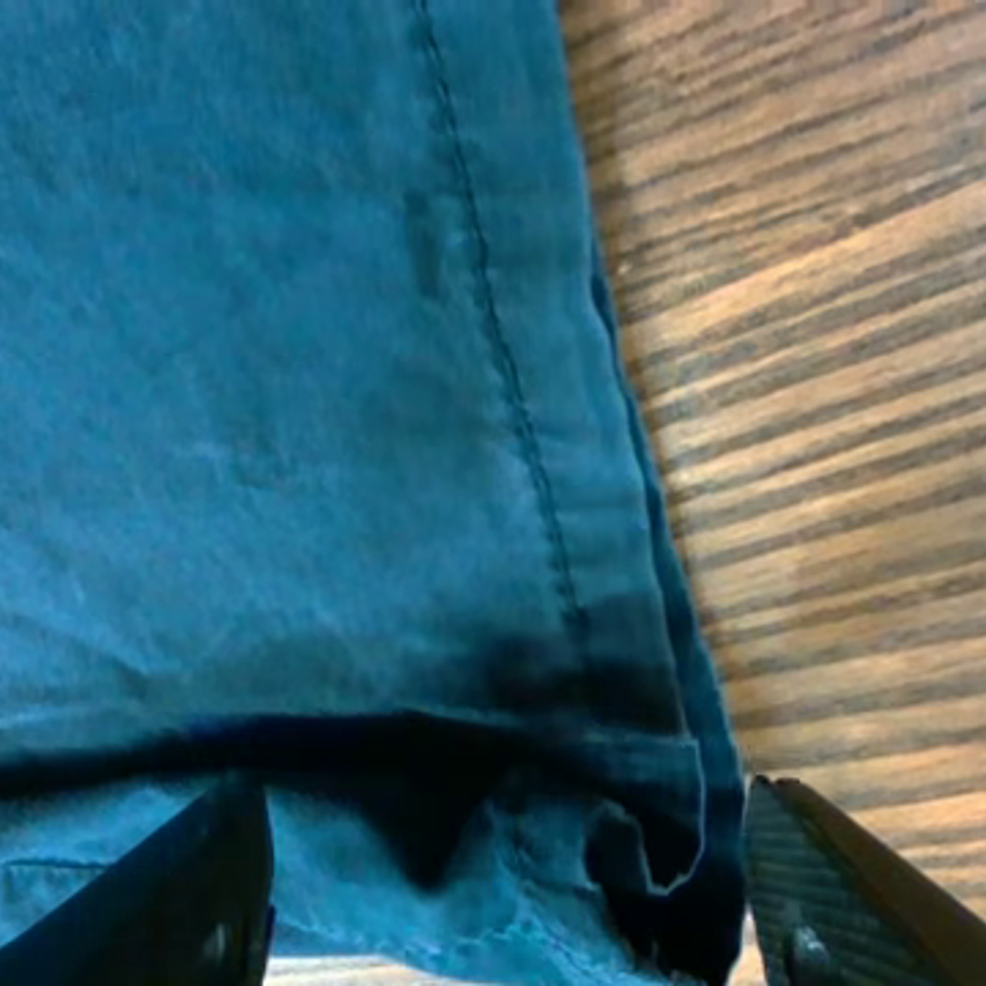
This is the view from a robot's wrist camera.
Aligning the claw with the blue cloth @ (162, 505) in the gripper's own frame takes 5 centimetres left and 2 centimetres up.
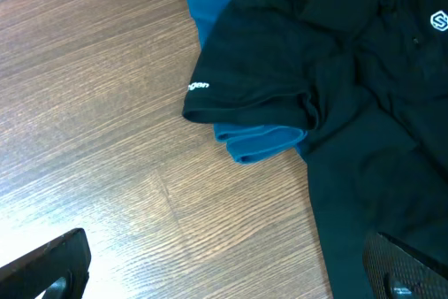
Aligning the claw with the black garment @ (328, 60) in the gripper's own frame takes 9 centimetres right and 2 centimetres up.
